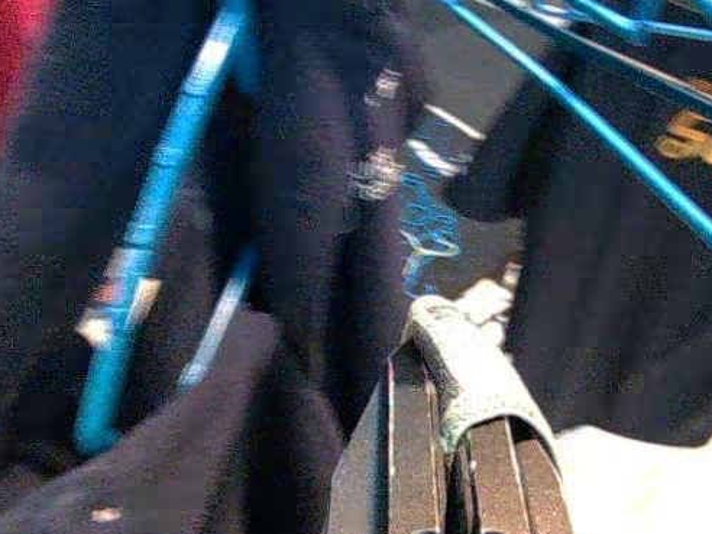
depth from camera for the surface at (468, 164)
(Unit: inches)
24.5 in
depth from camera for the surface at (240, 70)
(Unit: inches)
6.3 in
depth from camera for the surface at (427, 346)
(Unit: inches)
3.7 in
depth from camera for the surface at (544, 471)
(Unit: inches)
2.8 in
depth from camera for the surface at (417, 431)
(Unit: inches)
3.0 in
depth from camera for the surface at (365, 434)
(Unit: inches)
3.2 in
